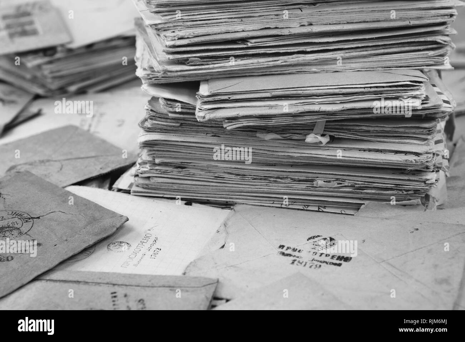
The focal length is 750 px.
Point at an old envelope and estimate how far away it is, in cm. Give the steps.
Location: (148, 236)
Edges: (54, 269), (220, 224)
Apparent size = √((220 - 54)² + (269 - 224)²) = 172 px
Actual size ≈ 9.1 cm
Depth = focal length · actual size / apparent size = 750 · 9.1 / 172 = 39.7 cm
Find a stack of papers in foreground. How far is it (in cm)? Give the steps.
Location: (297, 148)
Edges: (143, 148), (441, 132)
Apparent size = √((441 - 143)² + (148 - 132)²) = 298 px
Actual size ≈ 15.9 cm
Depth = focal length · actual size / apparent size = 750 · 15.9 / 298 = 40.0 cm
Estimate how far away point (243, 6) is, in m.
0.384
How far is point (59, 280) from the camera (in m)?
0.359
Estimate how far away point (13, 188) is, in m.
0.417
